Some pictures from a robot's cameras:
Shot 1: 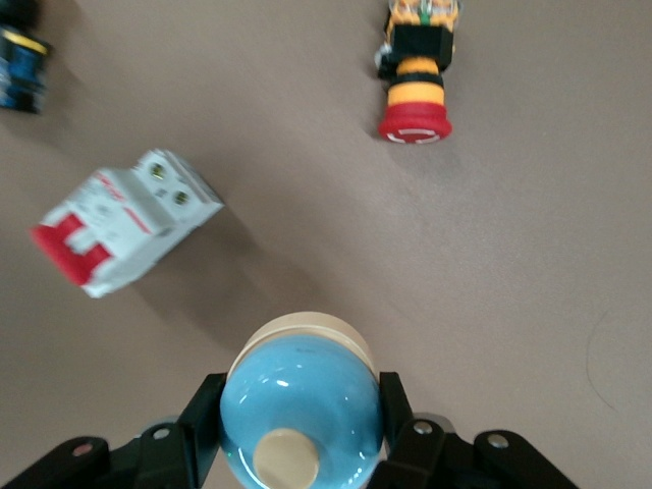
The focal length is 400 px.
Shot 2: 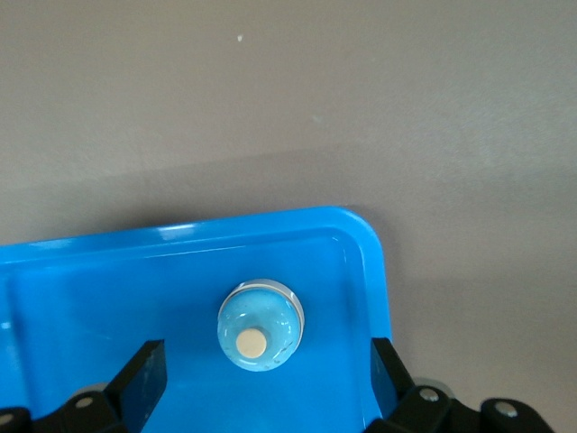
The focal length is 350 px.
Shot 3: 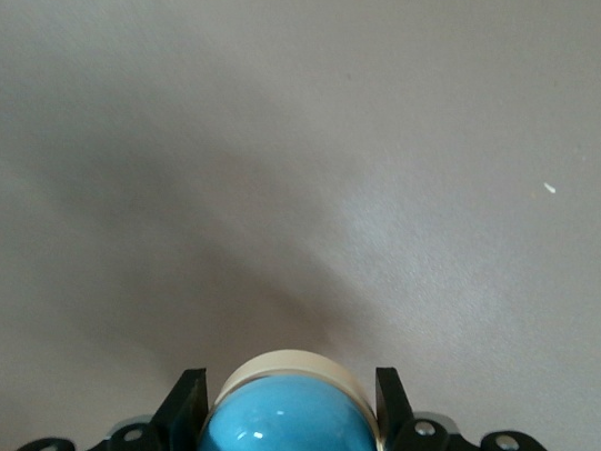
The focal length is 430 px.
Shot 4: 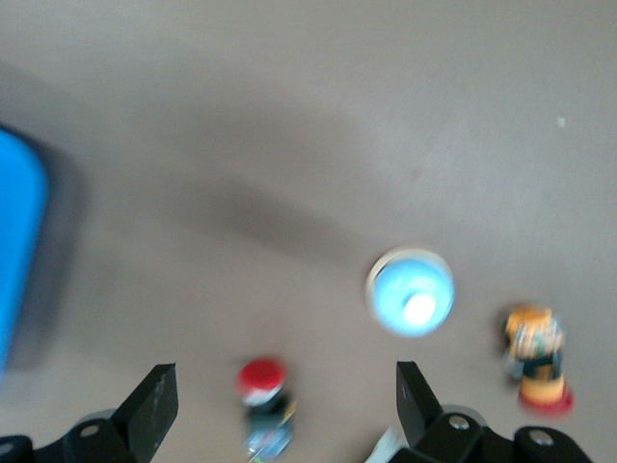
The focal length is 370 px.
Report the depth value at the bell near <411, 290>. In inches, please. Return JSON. {"answer_in": 10.3}
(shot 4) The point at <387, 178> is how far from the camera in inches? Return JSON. {"answer_in": 11.0}
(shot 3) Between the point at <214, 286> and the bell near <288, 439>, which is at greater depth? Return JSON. {"answer": "point at <214, 286>"}
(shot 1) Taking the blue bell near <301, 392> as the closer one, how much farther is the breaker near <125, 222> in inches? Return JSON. {"answer_in": 2.1}
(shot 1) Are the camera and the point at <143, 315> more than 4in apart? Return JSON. {"answer": true}
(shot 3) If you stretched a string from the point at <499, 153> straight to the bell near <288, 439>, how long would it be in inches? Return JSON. {"answer_in": 5.7}
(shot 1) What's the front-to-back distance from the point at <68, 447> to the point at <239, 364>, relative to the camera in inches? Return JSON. {"answer_in": 1.3}
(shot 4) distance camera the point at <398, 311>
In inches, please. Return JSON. {"answer_in": 10.5}
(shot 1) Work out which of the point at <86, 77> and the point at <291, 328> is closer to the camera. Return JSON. {"answer": "point at <291, 328>"}
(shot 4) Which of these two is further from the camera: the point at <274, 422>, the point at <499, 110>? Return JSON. {"answer": "point at <274, 422>"}
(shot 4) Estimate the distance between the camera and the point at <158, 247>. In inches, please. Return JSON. {"answer_in": 12.1}
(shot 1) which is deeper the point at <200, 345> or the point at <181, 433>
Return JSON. {"answer": "point at <200, 345>"}
